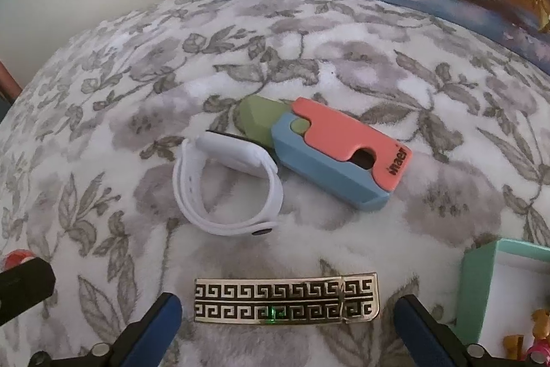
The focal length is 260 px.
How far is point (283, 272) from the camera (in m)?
0.121
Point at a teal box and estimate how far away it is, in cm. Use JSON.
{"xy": [479, 259], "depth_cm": 9.4}
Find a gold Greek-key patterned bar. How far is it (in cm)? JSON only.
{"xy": [285, 298], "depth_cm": 11.0}
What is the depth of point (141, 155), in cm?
15.6
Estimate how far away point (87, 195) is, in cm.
15.1
